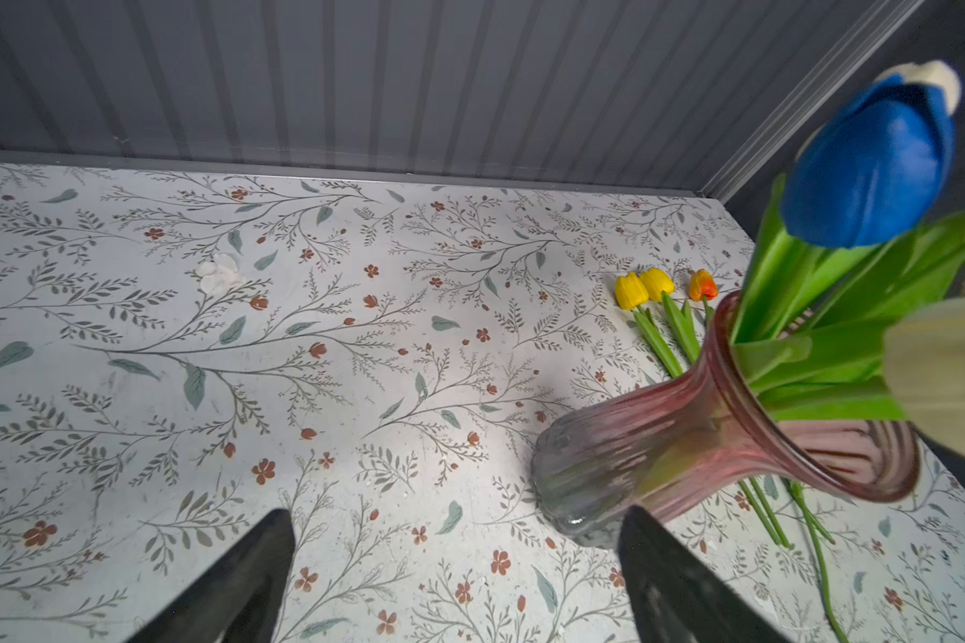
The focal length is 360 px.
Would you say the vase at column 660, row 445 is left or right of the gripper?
Right.
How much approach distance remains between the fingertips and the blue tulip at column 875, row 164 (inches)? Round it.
2 in.
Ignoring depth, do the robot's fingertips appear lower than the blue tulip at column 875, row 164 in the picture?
Yes.
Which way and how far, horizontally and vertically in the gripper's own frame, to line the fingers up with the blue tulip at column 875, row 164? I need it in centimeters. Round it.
12 cm to the right, 8 cm up.
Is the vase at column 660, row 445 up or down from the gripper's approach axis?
Down.
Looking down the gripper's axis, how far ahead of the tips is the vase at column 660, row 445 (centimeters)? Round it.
9 cm.
